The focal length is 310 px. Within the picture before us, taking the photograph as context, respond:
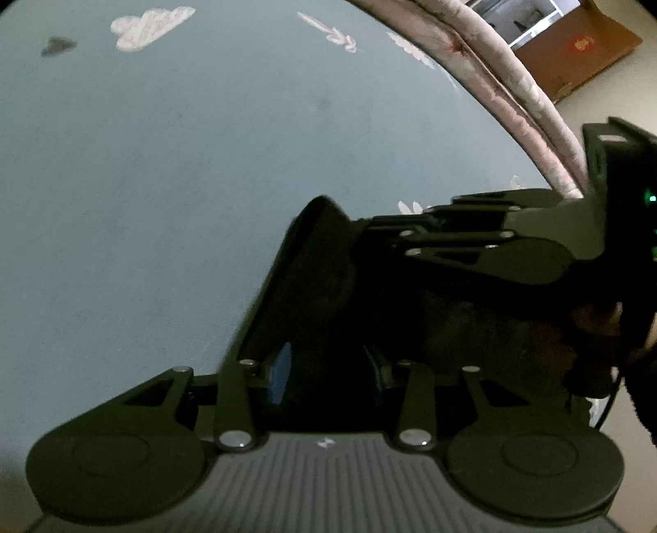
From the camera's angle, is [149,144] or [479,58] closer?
[149,144]

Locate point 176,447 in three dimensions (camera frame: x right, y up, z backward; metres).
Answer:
(-0.033, -0.037, -0.054)

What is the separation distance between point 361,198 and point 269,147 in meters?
0.09

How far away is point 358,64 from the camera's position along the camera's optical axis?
355 mm

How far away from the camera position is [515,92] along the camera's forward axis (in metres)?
0.67

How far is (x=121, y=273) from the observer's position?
132 mm

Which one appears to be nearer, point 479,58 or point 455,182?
point 455,182

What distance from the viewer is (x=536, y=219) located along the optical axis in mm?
123

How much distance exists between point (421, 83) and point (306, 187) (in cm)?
43.4

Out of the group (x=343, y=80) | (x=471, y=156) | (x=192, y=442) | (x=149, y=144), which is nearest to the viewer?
(x=192, y=442)

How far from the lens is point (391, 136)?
0.32 metres

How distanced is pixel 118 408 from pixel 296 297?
110 mm

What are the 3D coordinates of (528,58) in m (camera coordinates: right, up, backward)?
(1.899, 2.085, -1.852)

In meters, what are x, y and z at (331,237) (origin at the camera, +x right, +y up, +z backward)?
(0.003, 0.025, -0.180)

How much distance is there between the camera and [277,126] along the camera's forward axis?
0.23 m

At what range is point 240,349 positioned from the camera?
0.494 ft

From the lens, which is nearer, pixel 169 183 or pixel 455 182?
pixel 169 183

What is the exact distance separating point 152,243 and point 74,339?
6.7 cm

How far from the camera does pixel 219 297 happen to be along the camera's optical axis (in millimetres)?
159

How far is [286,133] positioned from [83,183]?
0.16 meters

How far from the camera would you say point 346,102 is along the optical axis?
0.29 m

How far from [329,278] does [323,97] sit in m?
0.21

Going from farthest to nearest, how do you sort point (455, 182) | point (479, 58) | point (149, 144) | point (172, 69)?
point (479, 58) > point (455, 182) > point (172, 69) > point (149, 144)
